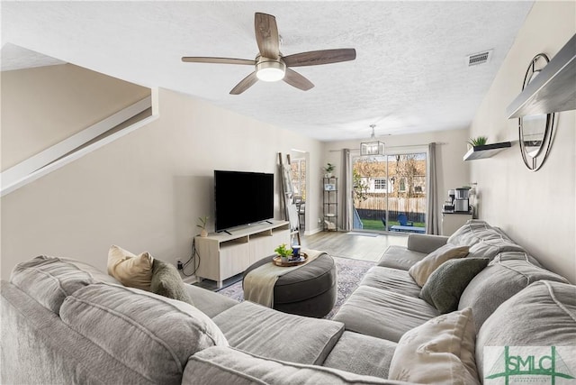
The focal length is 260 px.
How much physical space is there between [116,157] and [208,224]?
1505 mm

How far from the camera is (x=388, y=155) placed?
22.0 ft

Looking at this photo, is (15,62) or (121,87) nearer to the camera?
(15,62)

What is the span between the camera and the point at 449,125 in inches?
212

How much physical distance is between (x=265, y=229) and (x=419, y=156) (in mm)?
4421

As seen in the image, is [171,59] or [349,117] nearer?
[171,59]

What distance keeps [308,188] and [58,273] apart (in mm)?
5731

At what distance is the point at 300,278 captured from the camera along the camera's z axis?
2336mm

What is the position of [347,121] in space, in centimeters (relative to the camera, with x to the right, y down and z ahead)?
(113, -135, 491)

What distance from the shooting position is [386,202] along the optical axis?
22.2 ft

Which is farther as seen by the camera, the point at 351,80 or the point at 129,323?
the point at 351,80

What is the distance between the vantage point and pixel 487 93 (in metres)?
3.41

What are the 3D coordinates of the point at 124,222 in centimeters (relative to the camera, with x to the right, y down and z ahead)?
(-185, 34, 293)

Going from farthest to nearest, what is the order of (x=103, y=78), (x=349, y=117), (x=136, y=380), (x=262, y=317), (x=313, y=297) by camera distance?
1. (x=349, y=117)
2. (x=103, y=78)
3. (x=313, y=297)
4. (x=262, y=317)
5. (x=136, y=380)

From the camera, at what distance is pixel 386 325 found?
1537mm

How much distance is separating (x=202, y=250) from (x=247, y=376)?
10.4ft

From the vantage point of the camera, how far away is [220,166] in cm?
408

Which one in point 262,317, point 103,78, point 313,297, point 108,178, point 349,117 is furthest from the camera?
point 349,117

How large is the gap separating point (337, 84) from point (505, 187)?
207 cm

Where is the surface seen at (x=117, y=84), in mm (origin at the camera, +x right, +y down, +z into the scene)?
(-2504, -1586, 3807)

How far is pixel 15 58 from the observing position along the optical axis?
2.71 metres

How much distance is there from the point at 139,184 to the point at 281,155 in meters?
2.97

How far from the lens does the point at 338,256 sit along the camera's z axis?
15.3 ft
